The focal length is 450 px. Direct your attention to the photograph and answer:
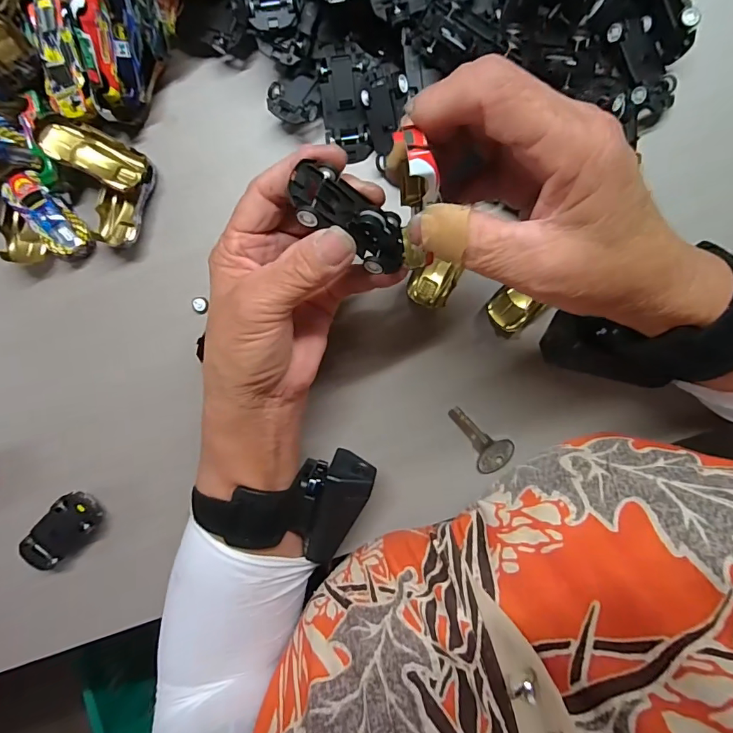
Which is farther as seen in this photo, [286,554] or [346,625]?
[286,554]

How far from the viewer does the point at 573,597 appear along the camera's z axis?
19.1cm

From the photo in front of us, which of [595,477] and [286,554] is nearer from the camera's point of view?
[595,477]

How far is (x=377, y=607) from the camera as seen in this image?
0.24m

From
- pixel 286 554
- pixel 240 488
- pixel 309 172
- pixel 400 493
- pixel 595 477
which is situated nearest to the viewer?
pixel 309 172

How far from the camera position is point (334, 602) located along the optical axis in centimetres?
26.3

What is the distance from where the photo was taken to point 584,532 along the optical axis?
0.21 m

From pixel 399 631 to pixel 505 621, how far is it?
56mm

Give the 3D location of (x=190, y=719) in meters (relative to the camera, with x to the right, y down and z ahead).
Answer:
(-0.101, 0.202, 0.264)

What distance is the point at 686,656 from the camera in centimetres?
15.6

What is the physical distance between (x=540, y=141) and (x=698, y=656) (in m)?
0.18

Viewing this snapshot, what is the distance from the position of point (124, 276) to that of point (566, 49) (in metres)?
0.32

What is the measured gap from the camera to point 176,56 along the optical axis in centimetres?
29.1

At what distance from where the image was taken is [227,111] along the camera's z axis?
0.29m

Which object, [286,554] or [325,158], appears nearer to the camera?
[325,158]

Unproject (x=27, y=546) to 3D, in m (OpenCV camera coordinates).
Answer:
(-0.239, 0.126, 0.320)

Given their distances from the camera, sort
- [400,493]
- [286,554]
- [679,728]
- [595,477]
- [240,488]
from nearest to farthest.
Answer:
[679,728], [595,477], [240,488], [286,554], [400,493]

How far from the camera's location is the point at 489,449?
1.015 feet

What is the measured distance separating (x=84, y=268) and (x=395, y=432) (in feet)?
0.81

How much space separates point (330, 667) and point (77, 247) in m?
0.30

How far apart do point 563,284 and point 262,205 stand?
5.49 inches

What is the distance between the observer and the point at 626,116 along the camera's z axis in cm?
26.0

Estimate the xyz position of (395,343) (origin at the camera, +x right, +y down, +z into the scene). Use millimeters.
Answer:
(20, -16, 305)
